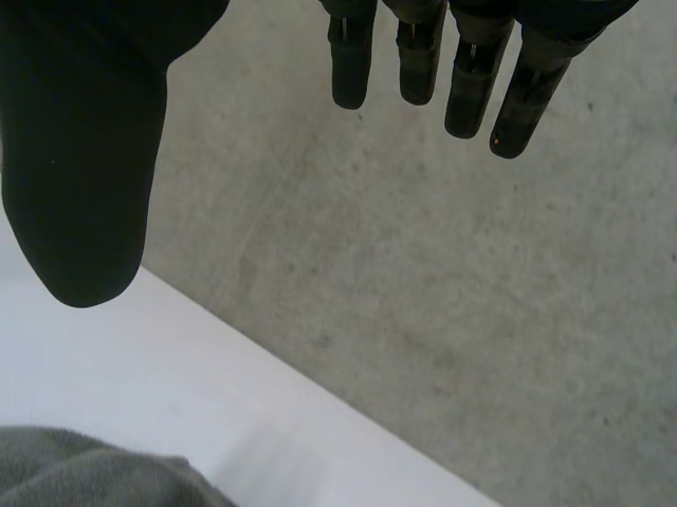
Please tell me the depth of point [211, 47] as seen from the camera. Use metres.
0.709
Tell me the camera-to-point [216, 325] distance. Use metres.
0.719
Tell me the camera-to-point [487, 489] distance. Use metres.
0.674
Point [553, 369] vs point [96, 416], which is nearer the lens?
point [96, 416]
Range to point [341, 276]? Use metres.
0.696
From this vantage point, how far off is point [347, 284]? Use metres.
0.694
